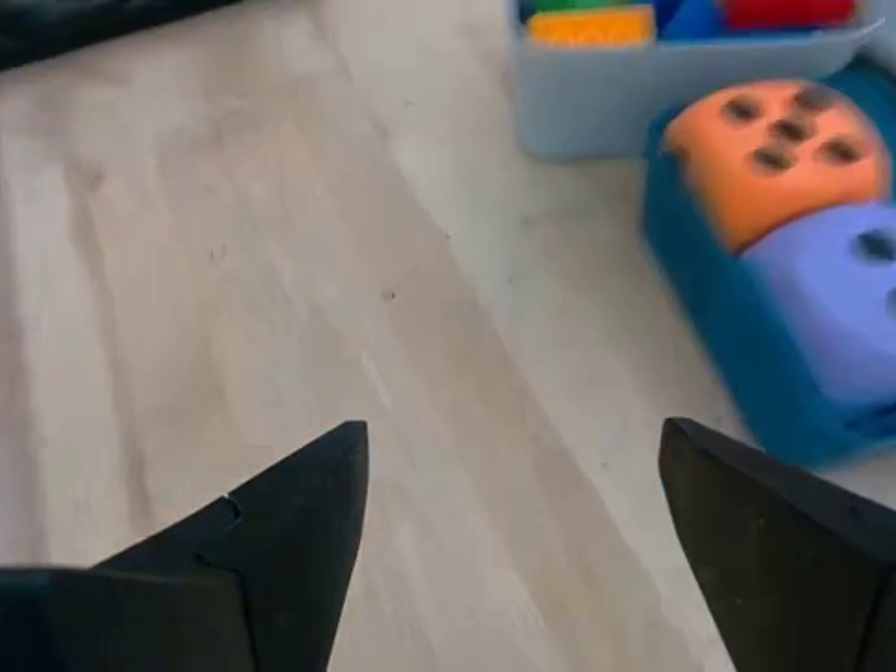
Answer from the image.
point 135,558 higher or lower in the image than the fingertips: Lower
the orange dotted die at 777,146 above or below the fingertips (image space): Above
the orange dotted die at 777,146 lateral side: Right
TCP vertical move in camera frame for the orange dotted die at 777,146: Up
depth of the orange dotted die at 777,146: 26.5 cm
